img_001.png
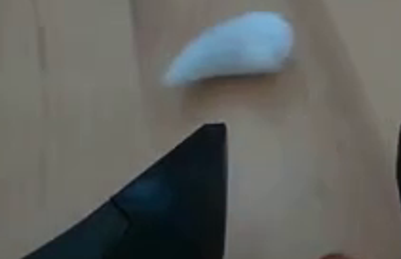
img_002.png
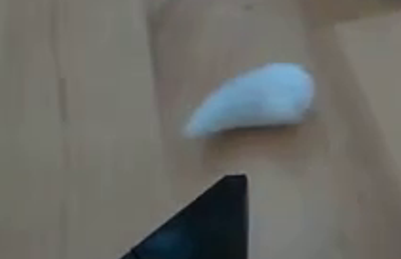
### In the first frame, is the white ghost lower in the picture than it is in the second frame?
no

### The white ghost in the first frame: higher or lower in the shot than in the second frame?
higher

